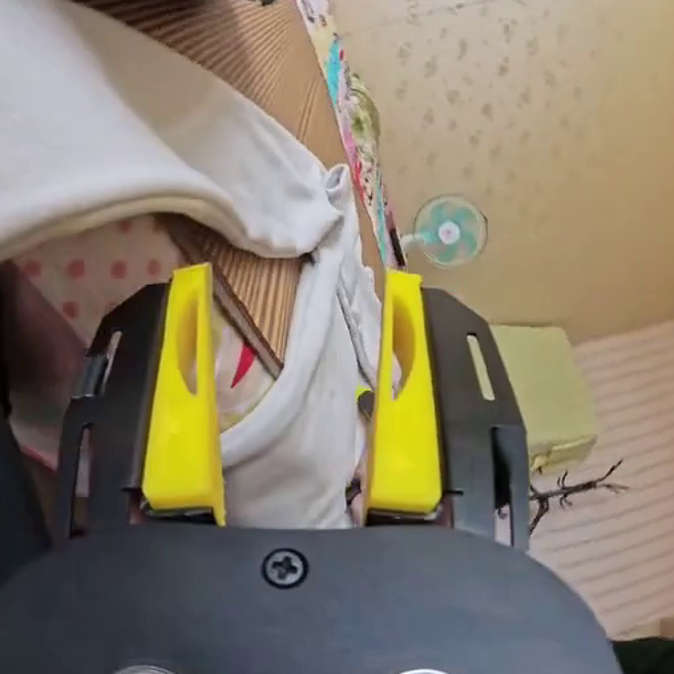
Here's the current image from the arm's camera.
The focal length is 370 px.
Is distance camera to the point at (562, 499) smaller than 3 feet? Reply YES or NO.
NO
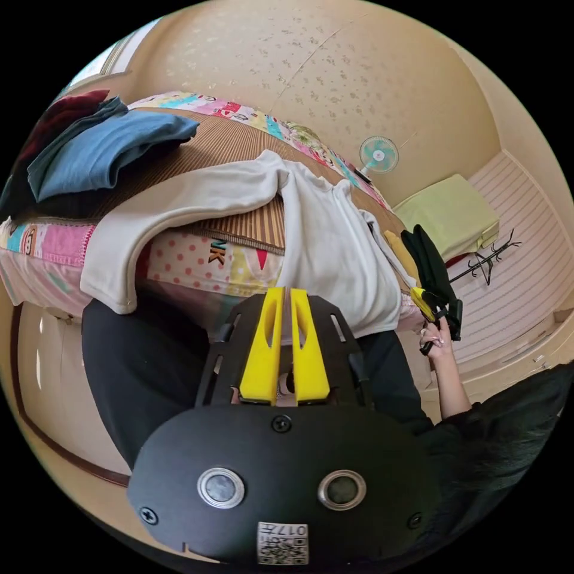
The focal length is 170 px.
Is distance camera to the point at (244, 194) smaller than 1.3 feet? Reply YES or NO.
YES
